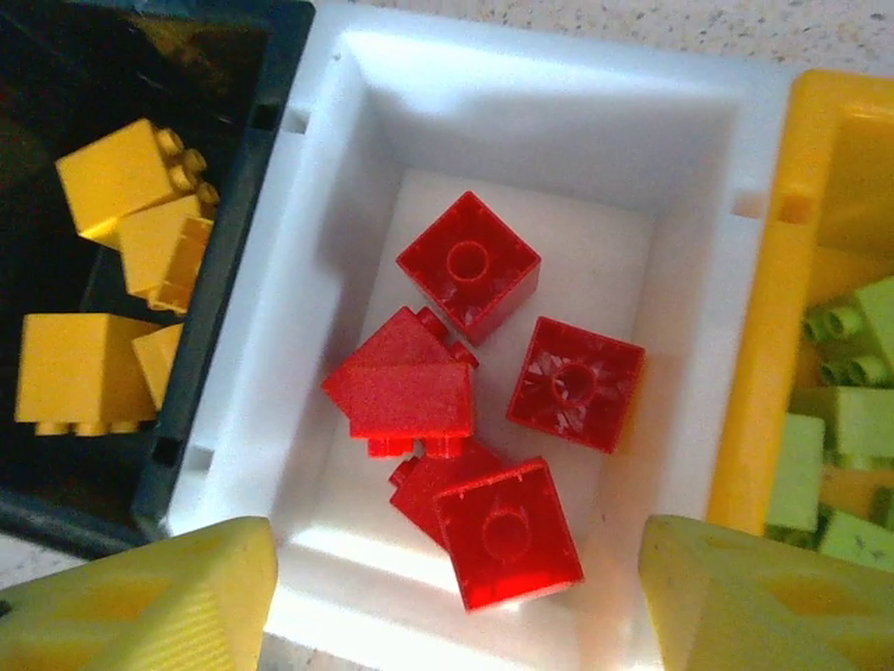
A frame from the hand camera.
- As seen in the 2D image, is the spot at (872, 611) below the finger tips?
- yes
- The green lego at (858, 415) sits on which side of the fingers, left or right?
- right
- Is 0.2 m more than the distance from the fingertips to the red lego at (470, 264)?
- yes
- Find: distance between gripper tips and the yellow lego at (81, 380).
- roughly 0.162 m
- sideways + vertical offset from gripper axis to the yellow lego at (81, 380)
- left: 0.130 m, down: 0.024 m
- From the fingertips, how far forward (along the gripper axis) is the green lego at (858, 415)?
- roughly 0.061 m
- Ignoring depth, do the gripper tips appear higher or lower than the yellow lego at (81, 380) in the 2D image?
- lower
